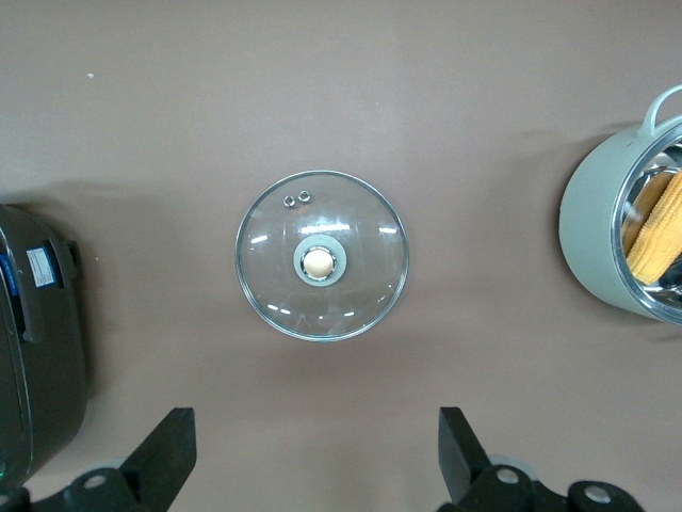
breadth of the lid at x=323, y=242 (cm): 24
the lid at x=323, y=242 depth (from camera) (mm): 542
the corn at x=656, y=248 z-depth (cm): 52
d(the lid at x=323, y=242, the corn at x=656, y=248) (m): 0.42
